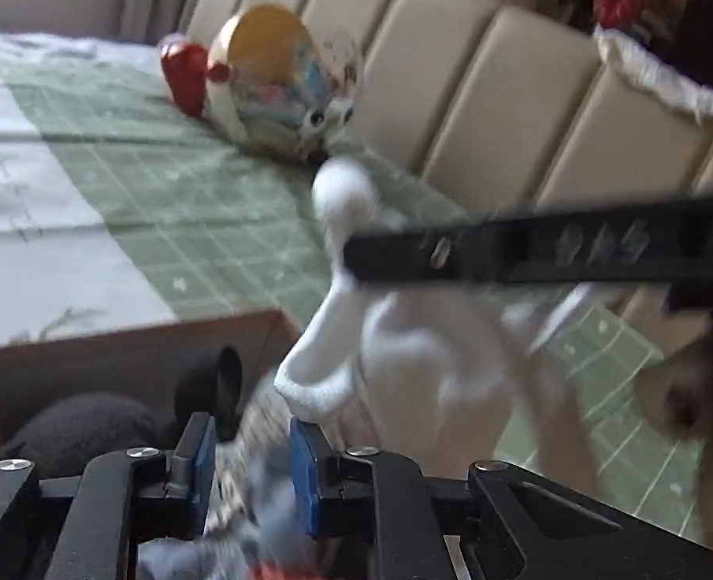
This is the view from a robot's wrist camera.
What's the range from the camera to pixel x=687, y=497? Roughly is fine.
Pixel x=687, y=497 sits about 47 cm away.
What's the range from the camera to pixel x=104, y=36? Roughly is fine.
Pixel x=104, y=36 sits about 184 cm away.
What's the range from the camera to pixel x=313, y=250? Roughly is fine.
Pixel x=313, y=250 sits about 59 cm away.
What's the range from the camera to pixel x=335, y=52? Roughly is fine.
Pixel x=335, y=52 sits about 73 cm away.
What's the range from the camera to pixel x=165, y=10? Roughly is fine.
Pixel x=165, y=10 sits about 184 cm away.
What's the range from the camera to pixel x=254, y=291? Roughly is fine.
Pixel x=254, y=291 sits about 48 cm away.
